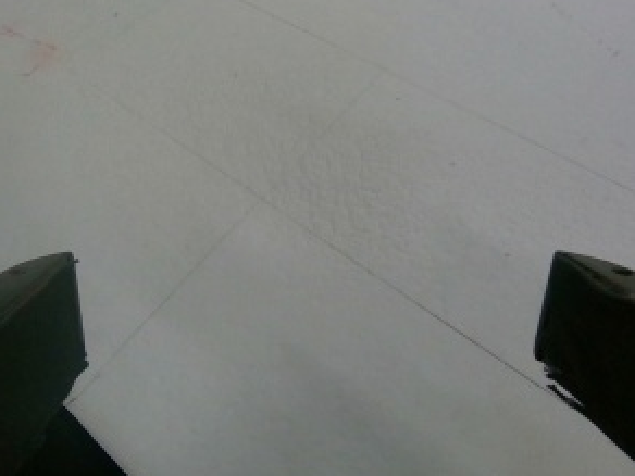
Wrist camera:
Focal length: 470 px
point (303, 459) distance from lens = 6 inches.
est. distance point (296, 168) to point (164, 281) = 3 inches.
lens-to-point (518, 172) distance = 8 inches.
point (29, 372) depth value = 3 inches.
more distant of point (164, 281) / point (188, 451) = Point (164, 281).
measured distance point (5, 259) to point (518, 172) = 9 inches.
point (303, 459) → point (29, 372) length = 4 inches.
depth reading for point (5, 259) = 7 inches.
